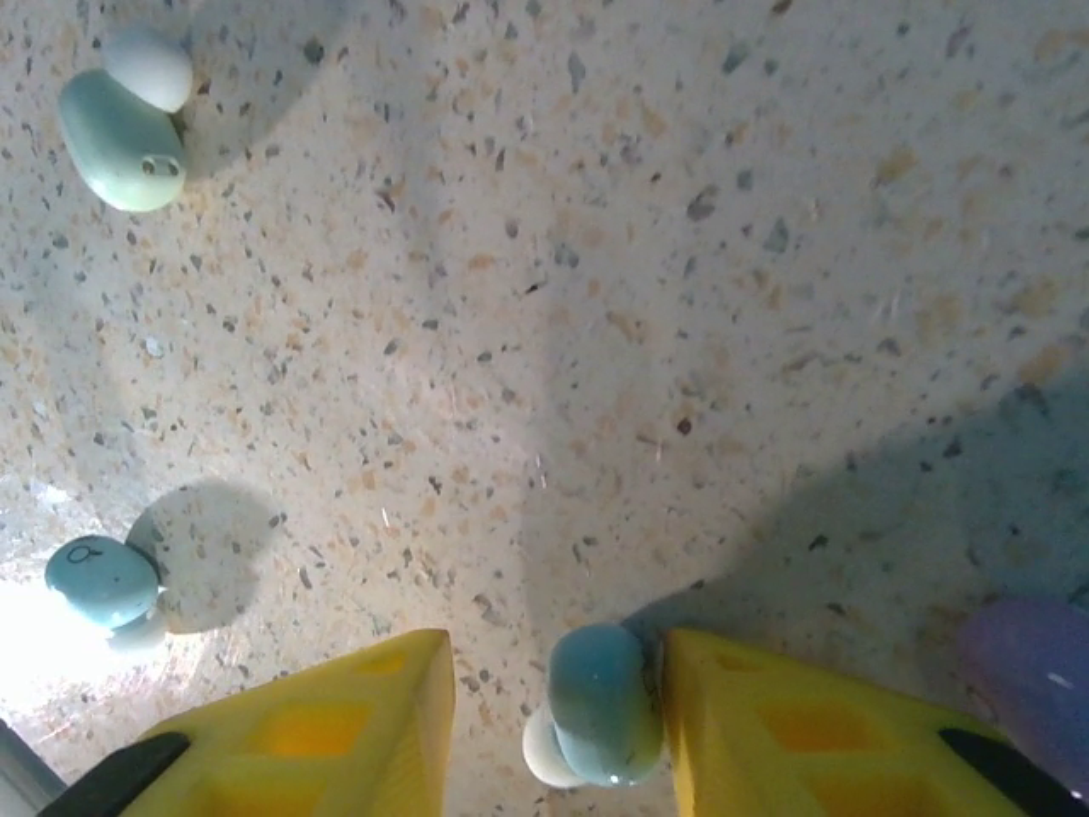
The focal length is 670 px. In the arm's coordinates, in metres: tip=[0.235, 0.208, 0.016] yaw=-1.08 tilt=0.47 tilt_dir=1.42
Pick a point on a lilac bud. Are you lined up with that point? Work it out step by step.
Lilac bud: pixel (1031, 674)
Spot straight below the gripper: (556, 662)
Offset right in the picture ≈ 0.053 m
Offset up in the picture ≈ 0.012 m
Picture right, in the arm's axes = (cos(yaw), sin(yaw)) = (cos(-1.08), sin(-1.08)) = (0.471, -0.882)
Picture up, in the arm's axes = (-sin(yaw), cos(yaw)) = (0.882, 0.471)
Move = offset right * picture right + offset up * picture up = 0.053 * (0.471, -0.882) + 0.012 * (0.882, 0.471) = (0.036, -0.041) m
New position = tip + move = (0.235, 0.208) + (0.036, -0.041) = (0.271, 0.167) m
Length of the move = sqrt(0.036^2 + (-0.041)^2) = 0.055 m
Lined up (within 0.02 m)? 0.055 >= 0.02, so no
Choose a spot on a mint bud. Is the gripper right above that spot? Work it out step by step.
Mint bud: pixel (596, 707)
Spot straight below the gripper: (556, 662)
Offset right in the picture ≈ 0.006 m
Offset up in the picture ≈ -0.004 m
Picture right, in the arm's axes = (cos(yaw), sin(yaw)) = (cos(-1.08), sin(-1.08)) = (0.471, -0.882)
Picture up, in the arm's axes = (-sin(yaw), cos(yaw)) = (0.882, 0.471)
Move = offset right * picture right + offset up * picture up = 0.006 * (0.471, -0.882) + (-0.004) * (0.882, 0.471) = (-0.001, -0.007) m
New position = tip + move = (0.235, 0.208) + (-0.001, -0.007) = (0.234, 0.201) m
Length of the move = sqrt((-0.001)^2 + (-0.007)^2) = 0.007 m
Lined up (within 0.02 m)? 0.007 < 0.02, so yes
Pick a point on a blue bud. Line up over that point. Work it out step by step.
Blue bud: pixel (102, 582)
Spot straight below the gripper: (556, 662)
Offset right in the picture ≈ -0.094 m
Offset up in the picture ≈ -0.003 m
Picture right, in the arm's axes = (cos(yaw), sin(yaw)) = (cos(-1.08), sin(-1.08)) = (0.471, -0.882)
Picture up, in the arm's axes = (-sin(yaw), cos(yaw)) = (0.882, 0.471)
Move = offset right * picture right + offset up * picture up = -0.094 * (0.471, -0.882) + (-0.003) * (0.882, 0.471) = (-0.047, 0.081) m
New position = tip + move = (0.235, 0.208) + (-0.047, 0.081) = (0.188, 0.289) m
Length of the move = sqrt((-0.047)^2 + 0.081^2) = 0.094 m
Lined up to begin with (within 0.02 m)? 0.094 >= 0.02, so no
